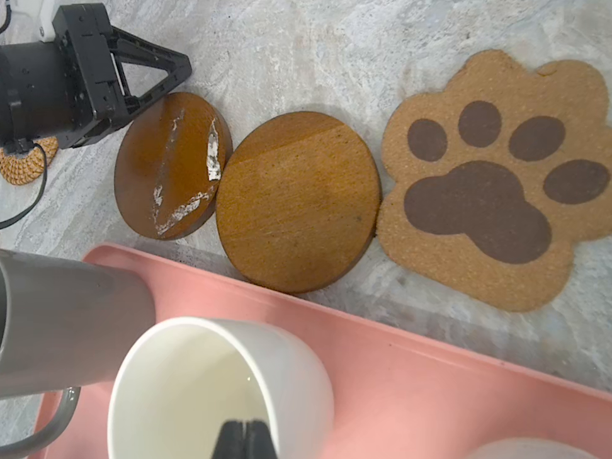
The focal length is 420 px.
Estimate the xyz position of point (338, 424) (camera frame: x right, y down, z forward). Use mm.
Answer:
(15, 100, 244)

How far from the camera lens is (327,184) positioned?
0.26 metres

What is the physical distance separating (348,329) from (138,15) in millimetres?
321

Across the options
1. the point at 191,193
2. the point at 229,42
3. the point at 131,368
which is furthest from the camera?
the point at 229,42

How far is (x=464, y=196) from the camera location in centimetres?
23.6

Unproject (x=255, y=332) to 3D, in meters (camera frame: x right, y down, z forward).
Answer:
(-0.023, 0.041, 0.182)

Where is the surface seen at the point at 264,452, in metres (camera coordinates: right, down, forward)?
(-0.009, 0.040, 0.083)

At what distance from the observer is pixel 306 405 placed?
0.593 ft

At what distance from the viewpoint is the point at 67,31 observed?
0.743 feet

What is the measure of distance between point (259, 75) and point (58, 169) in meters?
0.22

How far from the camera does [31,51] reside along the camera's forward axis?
232 mm

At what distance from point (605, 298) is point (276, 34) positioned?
0.24 meters

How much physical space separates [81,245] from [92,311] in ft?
0.40

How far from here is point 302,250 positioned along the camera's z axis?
0.26 meters

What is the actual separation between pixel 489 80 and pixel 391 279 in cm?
11.4

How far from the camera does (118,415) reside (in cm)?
17.9

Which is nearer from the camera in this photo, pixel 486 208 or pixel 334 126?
pixel 486 208

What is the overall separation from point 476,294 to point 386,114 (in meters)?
0.11

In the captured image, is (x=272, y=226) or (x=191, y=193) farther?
(x=191, y=193)

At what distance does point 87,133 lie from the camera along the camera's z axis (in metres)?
0.27

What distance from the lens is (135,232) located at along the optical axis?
12.28 inches

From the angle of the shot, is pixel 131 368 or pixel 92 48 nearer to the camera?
pixel 131 368

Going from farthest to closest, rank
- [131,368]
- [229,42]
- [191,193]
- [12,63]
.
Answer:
[229,42], [191,193], [12,63], [131,368]
